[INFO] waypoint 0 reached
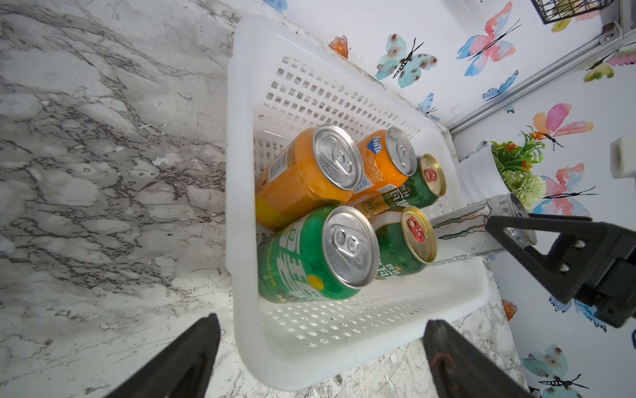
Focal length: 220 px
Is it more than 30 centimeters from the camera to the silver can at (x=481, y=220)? nope
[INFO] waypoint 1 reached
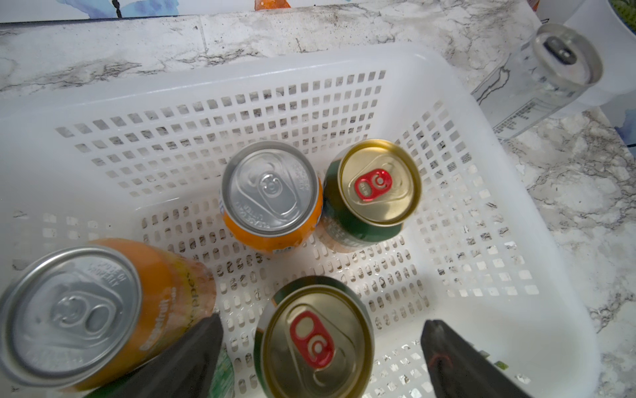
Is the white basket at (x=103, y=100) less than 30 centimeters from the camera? yep
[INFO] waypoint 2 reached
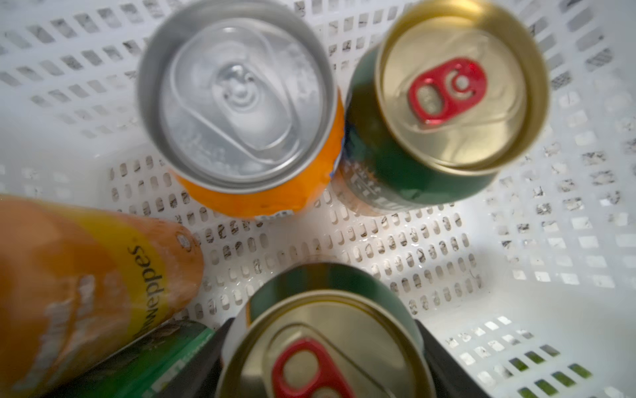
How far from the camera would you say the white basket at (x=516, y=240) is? 15.7 centimeters
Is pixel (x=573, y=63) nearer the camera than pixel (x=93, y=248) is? nope
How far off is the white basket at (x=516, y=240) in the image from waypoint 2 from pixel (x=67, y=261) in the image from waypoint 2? 23.3 centimeters
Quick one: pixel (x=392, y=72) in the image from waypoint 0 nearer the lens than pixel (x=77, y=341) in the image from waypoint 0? nope
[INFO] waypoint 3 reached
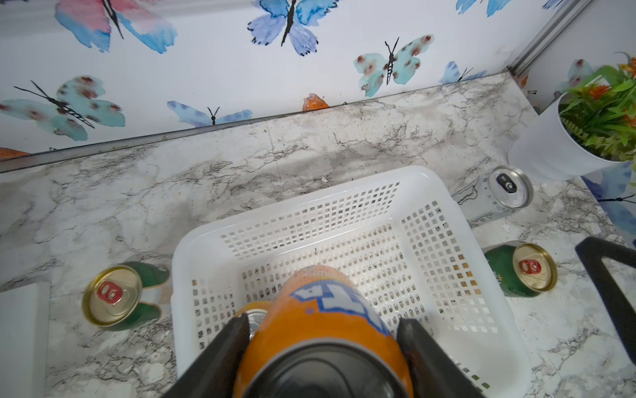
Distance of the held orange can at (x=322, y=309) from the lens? 7.3 centimeters
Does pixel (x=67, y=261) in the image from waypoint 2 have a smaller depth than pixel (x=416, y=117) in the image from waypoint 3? yep
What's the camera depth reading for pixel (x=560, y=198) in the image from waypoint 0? 56.2 centimeters
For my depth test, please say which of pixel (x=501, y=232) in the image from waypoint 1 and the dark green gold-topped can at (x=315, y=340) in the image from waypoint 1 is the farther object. pixel (x=501, y=232) in the image from waypoint 1
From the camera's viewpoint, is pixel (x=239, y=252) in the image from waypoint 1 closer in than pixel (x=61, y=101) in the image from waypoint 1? nope
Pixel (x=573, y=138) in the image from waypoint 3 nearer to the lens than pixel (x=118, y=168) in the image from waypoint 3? yep
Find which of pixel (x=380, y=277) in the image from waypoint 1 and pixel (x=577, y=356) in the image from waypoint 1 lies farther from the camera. pixel (x=380, y=277) in the image from waypoint 1
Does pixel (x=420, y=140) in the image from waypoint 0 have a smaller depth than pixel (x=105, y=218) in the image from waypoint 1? nope
